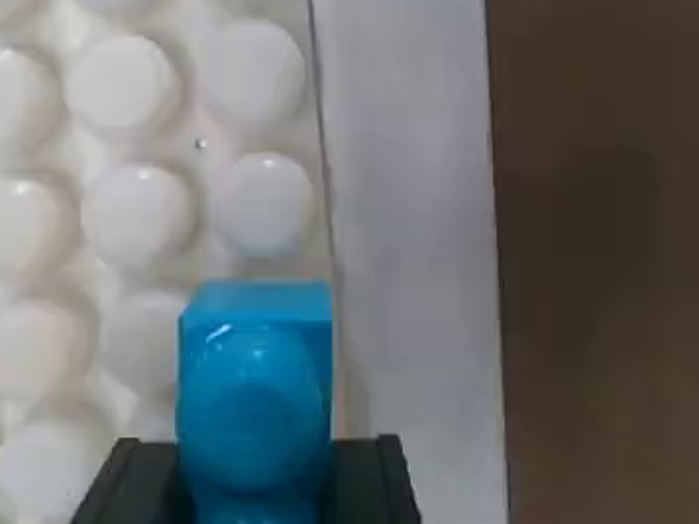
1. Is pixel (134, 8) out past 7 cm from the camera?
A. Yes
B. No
A
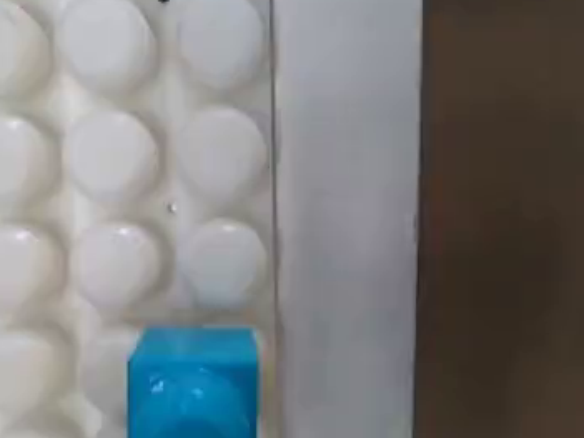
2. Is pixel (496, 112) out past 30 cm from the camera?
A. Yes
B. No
B
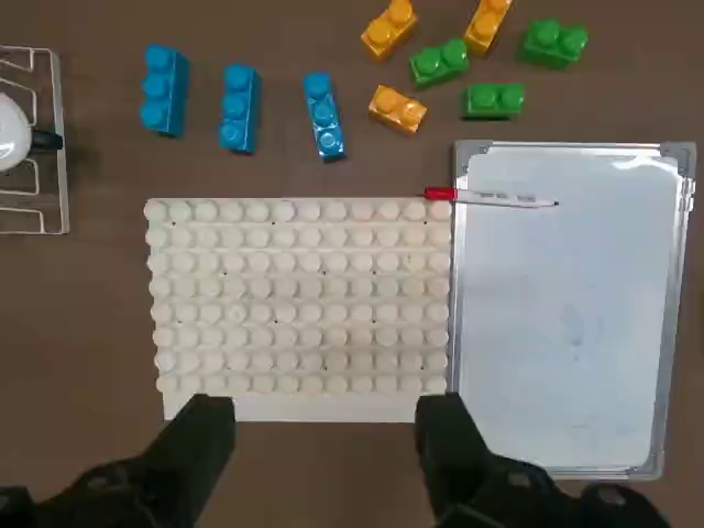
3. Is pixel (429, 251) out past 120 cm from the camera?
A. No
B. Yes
A
